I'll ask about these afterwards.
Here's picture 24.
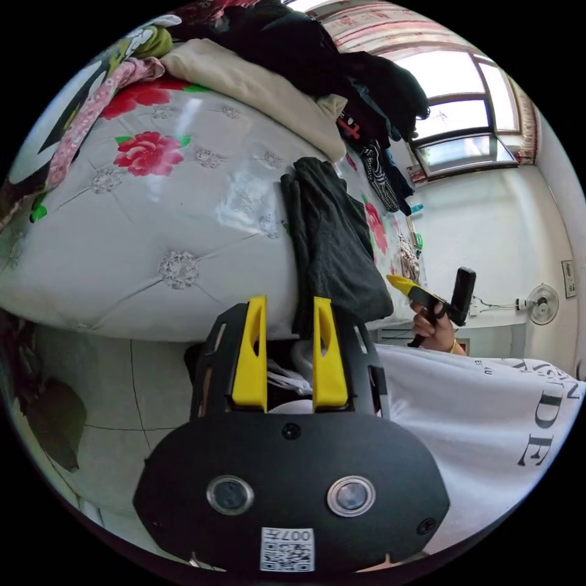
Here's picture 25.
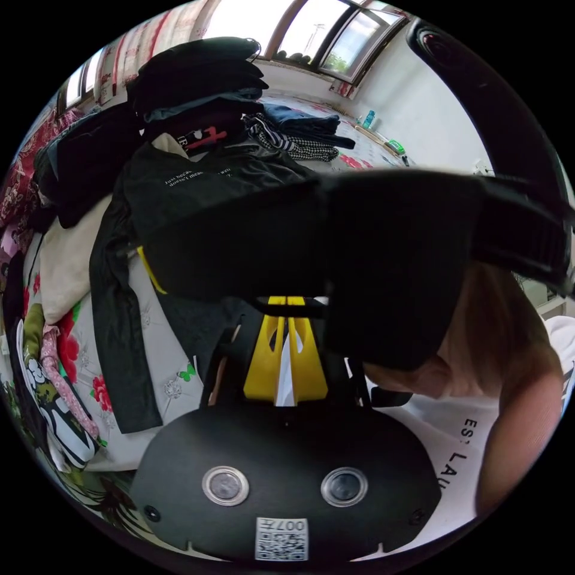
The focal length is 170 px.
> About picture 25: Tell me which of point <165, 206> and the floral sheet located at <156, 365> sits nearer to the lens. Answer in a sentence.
From the camera's viewpoint, the closer of point <165, 206> and the floral sheet located at <156, 365> is the floral sheet located at <156, 365>.
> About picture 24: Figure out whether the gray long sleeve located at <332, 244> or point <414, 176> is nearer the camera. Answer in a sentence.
When point <414, 176> and the gray long sleeve located at <332, 244> are compared by distance to the camera, the closer is the gray long sleeve located at <332, 244>.
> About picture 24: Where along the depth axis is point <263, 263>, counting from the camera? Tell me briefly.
Point <263, 263> lies at roughly 212 millimeters from the camera.
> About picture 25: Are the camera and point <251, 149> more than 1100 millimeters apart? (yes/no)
no
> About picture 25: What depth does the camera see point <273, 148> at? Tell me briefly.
Point <273, 148> is at a depth of 504 millimeters.
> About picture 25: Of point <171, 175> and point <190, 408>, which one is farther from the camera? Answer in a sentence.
Looking at point <190, 408> and point <171, 175>, the one further back is point <171, 175>.
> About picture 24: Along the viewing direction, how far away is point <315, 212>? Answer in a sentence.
Relative to the camera, point <315, 212> sits at a depth of 267 millimeters.
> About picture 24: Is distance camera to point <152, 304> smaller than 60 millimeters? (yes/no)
no
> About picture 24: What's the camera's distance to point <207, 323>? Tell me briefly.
Point <207, 323> appears at a camera distance of 166 millimeters.
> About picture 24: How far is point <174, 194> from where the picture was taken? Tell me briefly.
From the lens, point <174, 194> is about 137 millimeters away.
